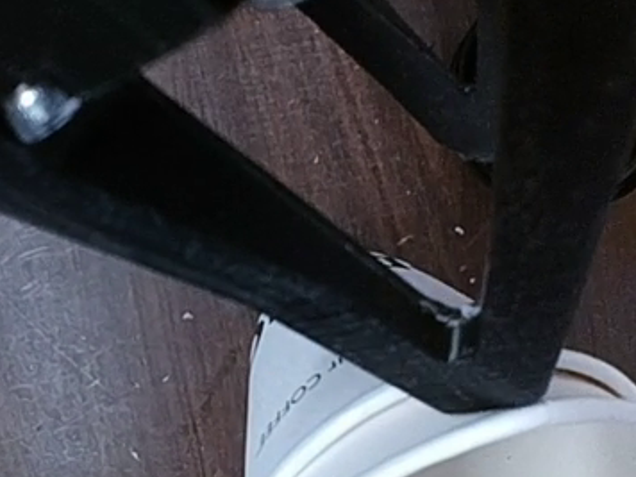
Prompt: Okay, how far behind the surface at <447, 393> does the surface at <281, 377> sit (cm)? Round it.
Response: 5

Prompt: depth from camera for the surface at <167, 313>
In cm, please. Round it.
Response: 24

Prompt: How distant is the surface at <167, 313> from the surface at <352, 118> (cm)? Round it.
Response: 11

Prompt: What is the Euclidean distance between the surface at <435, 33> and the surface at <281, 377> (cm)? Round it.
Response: 19

